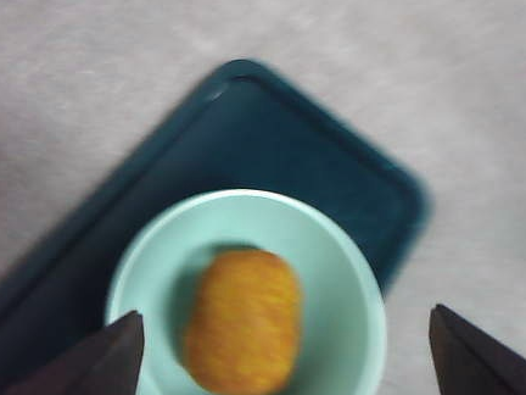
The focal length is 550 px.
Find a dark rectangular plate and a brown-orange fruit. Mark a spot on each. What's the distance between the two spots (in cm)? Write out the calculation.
Dark rectangular plate: at (242, 129), depth ≈ 34.2 cm
Brown-orange fruit: at (242, 324), depth ≈ 26.0 cm
Gap in the image plane ≈ 10.1 cm
Depth gap = 34.2 - 26.0 = 8.2 cm
Distance = √(gap in the image plane² + depth gap²) = √(10.1² + 8.2²) = 13.0 cm
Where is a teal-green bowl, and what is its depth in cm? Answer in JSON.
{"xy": [342, 387], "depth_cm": 25.8}
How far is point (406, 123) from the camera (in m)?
0.376
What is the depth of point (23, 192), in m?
0.299
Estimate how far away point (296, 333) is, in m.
0.273
